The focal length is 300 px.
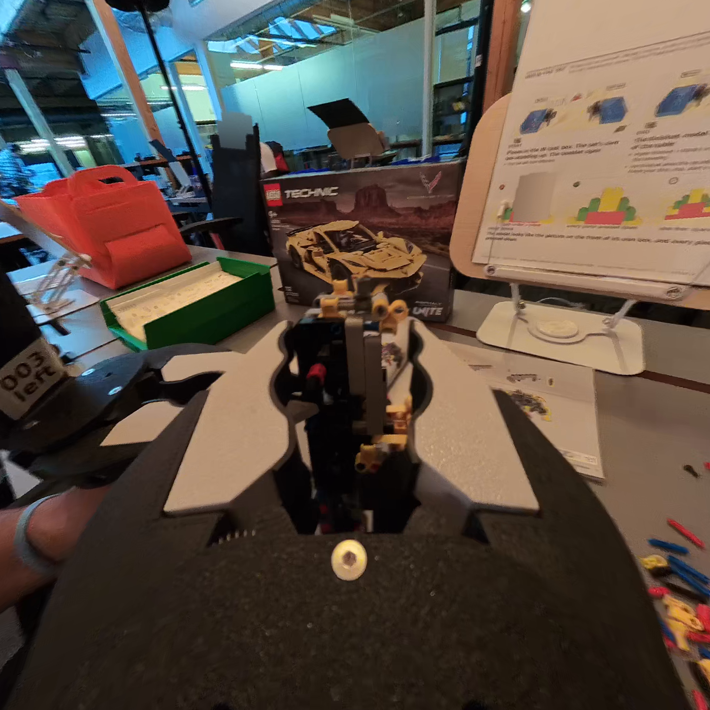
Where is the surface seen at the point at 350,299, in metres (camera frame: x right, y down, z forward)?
(-0.002, -0.026, 0.139)

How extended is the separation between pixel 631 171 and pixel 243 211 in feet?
4.327

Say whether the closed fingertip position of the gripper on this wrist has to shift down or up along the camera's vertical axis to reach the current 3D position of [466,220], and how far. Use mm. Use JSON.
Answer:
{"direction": "up", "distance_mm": 189}

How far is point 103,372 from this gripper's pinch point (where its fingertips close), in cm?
16.0

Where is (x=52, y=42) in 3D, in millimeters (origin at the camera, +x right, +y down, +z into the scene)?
(-4763, -4920, 4688)

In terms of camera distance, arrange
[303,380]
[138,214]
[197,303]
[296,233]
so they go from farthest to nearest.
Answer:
[138,214] → [296,233] → [197,303] → [303,380]

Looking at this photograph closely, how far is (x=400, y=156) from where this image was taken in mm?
4030

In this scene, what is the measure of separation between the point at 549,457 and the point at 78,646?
0.305ft

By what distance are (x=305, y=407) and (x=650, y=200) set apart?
0.447 metres

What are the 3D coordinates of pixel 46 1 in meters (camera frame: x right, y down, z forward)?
(-4.187, -4.793, 4.037)

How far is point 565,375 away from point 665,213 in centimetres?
21.4

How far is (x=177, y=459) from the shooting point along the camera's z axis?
71 millimetres

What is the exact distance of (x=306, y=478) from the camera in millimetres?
218

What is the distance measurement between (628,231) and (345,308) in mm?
403

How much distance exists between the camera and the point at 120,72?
153.07 inches

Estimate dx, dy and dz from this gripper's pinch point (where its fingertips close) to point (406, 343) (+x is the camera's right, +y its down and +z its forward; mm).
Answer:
(85, -4, 329)

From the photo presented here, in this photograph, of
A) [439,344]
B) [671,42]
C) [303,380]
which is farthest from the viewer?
[671,42]

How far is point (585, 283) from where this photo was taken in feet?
1.197

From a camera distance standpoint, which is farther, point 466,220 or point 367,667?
point 466,220

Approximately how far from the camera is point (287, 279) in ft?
2.250

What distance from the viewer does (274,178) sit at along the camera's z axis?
22.57 inches

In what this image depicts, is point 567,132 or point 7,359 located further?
point 567,132

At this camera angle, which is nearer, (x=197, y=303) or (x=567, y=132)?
(x=567, y=132)

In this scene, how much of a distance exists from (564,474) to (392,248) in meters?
0.523

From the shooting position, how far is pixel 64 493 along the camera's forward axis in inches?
7.70

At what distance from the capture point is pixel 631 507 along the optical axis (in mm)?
281

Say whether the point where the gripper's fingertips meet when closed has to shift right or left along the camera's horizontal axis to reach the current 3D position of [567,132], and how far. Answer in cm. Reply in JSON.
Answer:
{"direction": "right", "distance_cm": 26.1}
